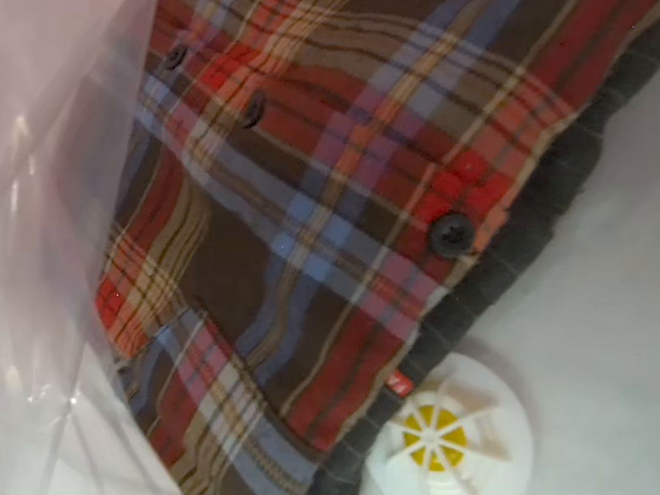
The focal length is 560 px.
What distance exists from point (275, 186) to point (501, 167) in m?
0.07

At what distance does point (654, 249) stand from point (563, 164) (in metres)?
0.04

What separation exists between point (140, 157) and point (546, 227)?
17.3cm

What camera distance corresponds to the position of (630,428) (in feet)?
0.65

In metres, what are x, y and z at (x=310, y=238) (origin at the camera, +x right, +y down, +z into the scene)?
(-0.008, -0.003, 0.195)

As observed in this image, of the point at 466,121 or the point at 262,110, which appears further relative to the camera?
the point at 262,110

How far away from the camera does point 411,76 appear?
18.8cm

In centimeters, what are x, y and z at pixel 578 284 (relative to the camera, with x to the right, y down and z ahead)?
(7.6, 1.1, 21.1)

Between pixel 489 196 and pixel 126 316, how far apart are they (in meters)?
0.16

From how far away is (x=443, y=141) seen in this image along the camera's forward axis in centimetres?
18.2

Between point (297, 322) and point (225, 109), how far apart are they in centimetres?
8.9

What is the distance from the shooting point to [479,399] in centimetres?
21.4

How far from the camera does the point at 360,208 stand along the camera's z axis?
0.19 meters

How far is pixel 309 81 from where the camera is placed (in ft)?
0.68

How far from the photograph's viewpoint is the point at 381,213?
0.19 m

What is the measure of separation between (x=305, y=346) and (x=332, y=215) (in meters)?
0.04

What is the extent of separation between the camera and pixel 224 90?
0.23m

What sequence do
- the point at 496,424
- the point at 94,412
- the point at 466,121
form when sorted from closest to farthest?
the point at 466,121 → the point at 496,424 → the point at 94,412

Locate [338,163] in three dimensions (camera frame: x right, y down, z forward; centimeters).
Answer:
(0.1, -2.6, 19.3)

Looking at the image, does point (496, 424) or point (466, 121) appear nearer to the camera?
point (466, 121)

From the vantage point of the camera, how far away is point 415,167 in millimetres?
183

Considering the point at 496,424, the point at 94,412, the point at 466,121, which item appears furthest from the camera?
the point at 94,412

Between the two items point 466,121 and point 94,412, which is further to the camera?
point 94,412
